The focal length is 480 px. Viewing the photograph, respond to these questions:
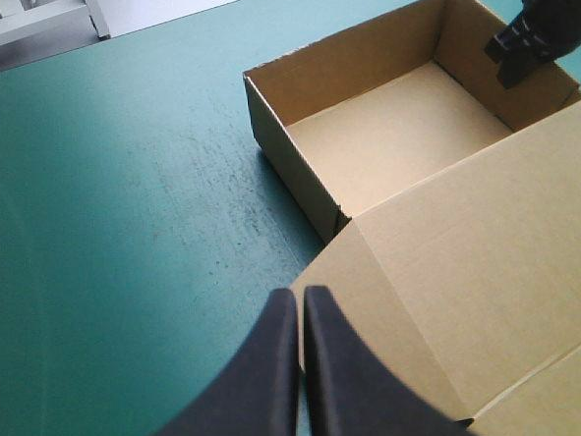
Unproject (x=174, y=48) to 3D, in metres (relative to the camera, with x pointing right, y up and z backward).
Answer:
(-0.171, 0.251, -0.712)

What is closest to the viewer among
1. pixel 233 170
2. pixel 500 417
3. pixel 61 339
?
pixel 500 417

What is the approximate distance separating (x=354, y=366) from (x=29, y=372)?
0.465 metres

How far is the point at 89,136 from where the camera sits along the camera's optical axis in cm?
62.0

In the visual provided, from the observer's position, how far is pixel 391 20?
55.7 centimetres

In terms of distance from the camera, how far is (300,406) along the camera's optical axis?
42.4cm

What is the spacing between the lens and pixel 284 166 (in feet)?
1.711

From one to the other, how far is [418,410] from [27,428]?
46.1 centimetres

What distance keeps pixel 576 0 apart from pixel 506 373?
1.075ft

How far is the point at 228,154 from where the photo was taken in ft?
1.947

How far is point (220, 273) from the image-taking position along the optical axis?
504 millimetres

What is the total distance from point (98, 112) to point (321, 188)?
0.368 metres

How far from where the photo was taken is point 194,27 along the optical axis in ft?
2.419

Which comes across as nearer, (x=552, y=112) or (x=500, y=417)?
(x=500, y=417)

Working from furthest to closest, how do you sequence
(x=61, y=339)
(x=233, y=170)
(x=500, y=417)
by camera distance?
(x=233, y=170) > (x=61, y=339) > (x=500, y=417)

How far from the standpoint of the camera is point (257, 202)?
21.71 inches

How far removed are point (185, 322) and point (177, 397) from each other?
0.068 meters

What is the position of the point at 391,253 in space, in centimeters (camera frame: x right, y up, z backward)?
(7.2, -2.6, -34.8)

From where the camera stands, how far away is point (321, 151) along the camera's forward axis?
586 millimetres

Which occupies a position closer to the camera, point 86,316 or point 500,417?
point 500,417

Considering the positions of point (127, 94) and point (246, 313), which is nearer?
point (246, 313)

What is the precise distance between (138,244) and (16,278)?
124 mm

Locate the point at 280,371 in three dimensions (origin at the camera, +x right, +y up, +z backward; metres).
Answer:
(-0.002, -0.025, -0.082)
